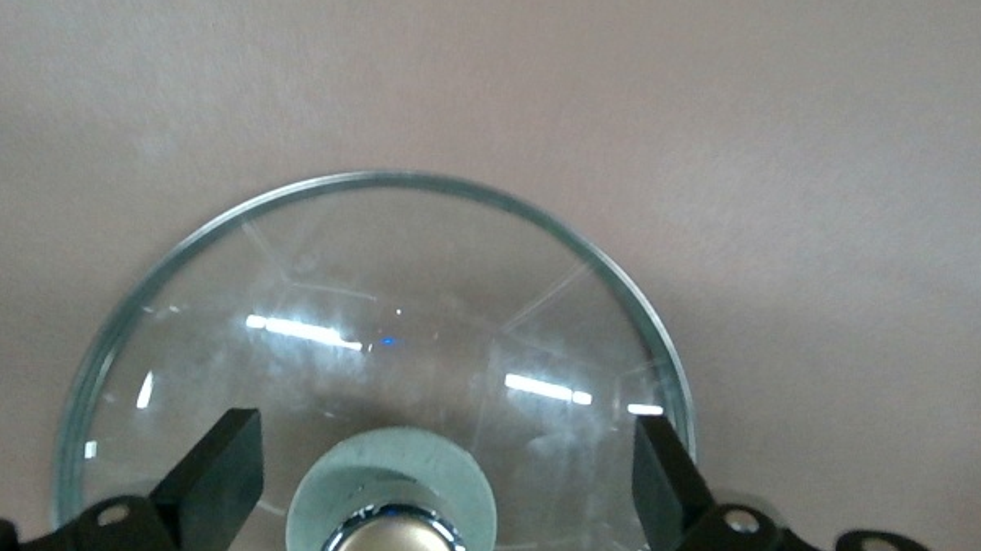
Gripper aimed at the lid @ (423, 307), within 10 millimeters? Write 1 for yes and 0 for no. 0
